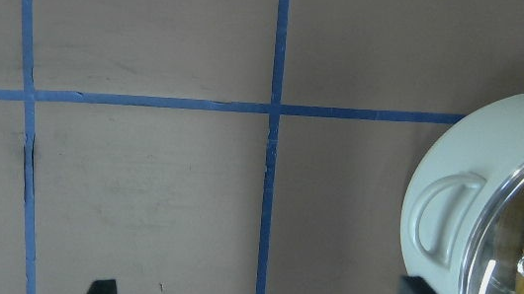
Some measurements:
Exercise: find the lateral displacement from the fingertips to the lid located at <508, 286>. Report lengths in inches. 9 in to the right.
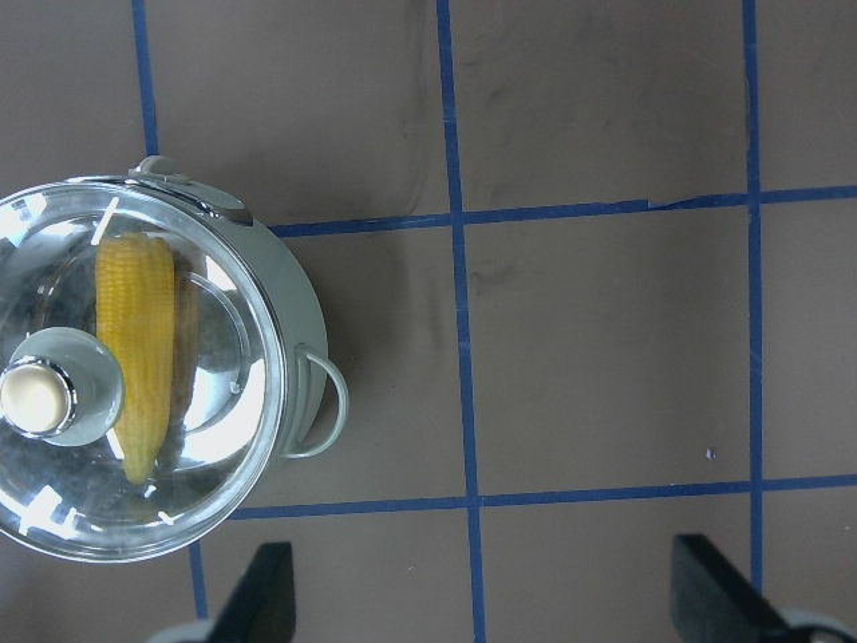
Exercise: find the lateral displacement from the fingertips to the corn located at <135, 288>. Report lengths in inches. 8 in to the left.
